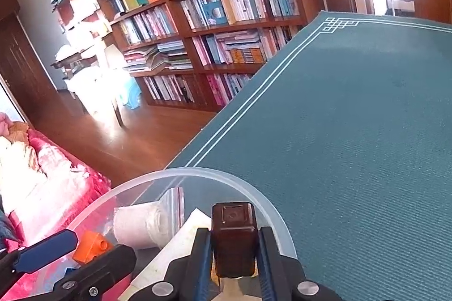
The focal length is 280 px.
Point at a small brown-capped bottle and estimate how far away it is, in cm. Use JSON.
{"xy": [234, 248], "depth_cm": 11.1}
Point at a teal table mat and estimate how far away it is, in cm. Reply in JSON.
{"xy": [392, 136], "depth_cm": 22.4}
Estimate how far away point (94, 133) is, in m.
2.305
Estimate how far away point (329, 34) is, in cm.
42.3
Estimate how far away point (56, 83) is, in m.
3.968
